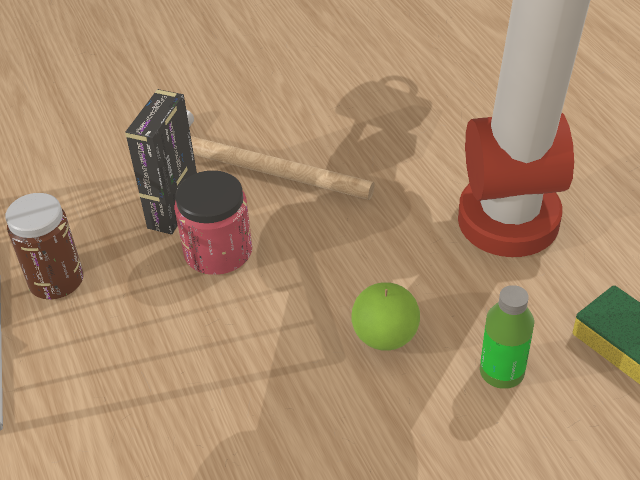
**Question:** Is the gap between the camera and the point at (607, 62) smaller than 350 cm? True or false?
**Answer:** True

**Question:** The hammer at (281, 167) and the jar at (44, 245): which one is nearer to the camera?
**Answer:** The jar

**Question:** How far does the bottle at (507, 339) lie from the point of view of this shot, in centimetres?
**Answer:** 106 cm

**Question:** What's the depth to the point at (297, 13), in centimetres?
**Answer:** 166 cm

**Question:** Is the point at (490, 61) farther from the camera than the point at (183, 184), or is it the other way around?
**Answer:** The point at (490, 61)

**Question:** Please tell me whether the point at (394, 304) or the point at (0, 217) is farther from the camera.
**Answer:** The point at (0, 217)

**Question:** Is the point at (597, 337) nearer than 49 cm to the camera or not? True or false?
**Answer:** False

